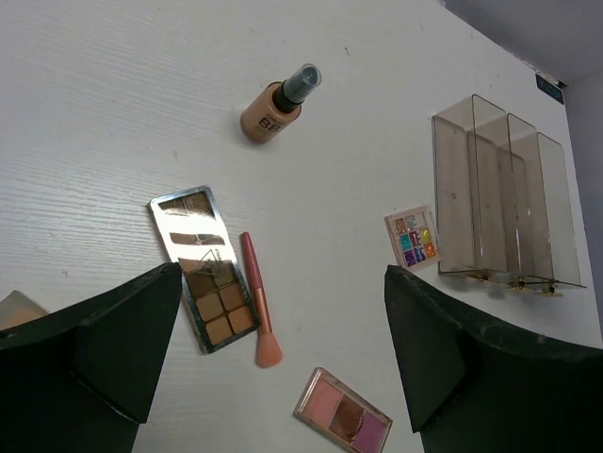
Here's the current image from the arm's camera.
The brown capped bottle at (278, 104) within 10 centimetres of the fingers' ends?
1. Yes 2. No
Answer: 2
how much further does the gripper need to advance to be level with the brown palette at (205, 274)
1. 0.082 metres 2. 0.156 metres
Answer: 1
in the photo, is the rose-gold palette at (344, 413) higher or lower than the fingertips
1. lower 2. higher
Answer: 1
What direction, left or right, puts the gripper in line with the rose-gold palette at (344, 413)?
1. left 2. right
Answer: 2
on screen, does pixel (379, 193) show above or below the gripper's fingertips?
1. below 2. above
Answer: 2
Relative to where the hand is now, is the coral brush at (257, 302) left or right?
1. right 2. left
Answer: 2
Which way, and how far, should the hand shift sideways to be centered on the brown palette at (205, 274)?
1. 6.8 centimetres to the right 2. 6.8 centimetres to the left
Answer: 2
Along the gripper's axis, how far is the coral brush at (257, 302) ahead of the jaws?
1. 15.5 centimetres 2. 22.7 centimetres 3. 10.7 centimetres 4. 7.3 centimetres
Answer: 4
